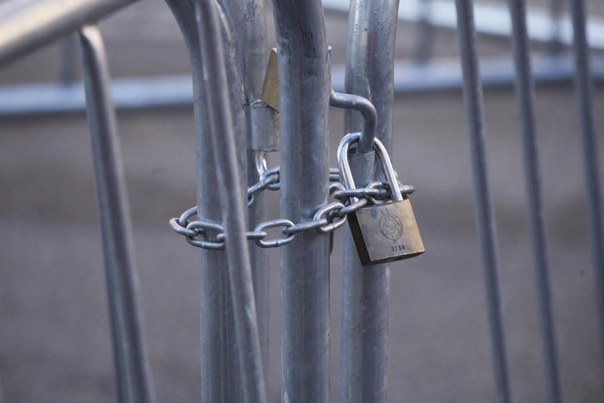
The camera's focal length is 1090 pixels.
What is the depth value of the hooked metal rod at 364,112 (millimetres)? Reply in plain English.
The distance from the camera to the hooked metal rod at 364,112 is 860mm.

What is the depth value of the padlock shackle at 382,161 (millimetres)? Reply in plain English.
The distance from the camera to the padlock shackle at 382,161 is 892mm.

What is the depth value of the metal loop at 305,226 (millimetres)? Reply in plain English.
The distance from the camera to the metal loop at 305,226 is 833mm.

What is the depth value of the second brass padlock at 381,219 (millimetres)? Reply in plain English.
The distance from the camera to the second brass padlock at 381,219 is 892mm.

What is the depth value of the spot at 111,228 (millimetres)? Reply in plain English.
The distance from the camera to the spot at 111,228 is 696mm.

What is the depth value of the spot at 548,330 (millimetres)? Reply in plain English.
The distance from the camera to the spot at 548,330 is 1023mm.

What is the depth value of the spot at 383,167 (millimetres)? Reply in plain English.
The range from the camera to the spot at 383,167 is 892mm.

